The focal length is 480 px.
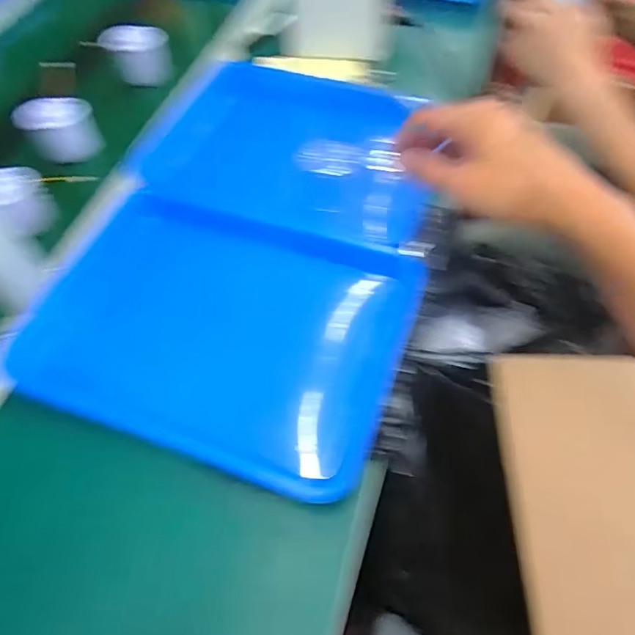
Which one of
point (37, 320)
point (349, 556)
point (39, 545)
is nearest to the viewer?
point (349, 556)

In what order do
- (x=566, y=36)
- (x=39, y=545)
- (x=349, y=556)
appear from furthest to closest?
1. (x=566, y=36)
2. (x=39, y=545)
3. (x=349, y=556)

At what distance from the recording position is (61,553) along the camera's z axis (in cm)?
41.3

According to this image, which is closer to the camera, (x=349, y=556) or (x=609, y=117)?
(x=349, y=556)

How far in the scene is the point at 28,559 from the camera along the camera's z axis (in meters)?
0.405

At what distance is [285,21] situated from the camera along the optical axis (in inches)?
28.56

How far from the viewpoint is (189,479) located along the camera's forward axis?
17.93 inches

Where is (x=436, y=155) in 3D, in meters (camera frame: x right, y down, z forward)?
(0.087, -0.119, 0.350)

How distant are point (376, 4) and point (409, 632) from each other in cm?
82.8

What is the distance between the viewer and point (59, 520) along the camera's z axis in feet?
1.400

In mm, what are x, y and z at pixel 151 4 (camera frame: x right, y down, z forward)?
(-326, -615, 936)

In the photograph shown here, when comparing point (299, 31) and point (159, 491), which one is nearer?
point (159, 491)

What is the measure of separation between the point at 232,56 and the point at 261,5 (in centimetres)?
8.5

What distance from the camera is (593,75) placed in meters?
0.514

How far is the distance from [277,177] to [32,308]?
0.941 feet

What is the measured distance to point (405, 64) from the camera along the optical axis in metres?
0.697

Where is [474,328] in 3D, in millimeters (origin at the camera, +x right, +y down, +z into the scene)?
(187, 13, 571)

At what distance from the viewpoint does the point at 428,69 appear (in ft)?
2.277

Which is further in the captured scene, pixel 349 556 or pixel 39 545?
pixel 39 545

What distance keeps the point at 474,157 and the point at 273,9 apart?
0.566m

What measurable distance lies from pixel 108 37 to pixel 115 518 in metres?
0.626

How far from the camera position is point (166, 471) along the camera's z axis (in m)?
0.462

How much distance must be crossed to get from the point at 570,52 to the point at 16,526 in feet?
2.393
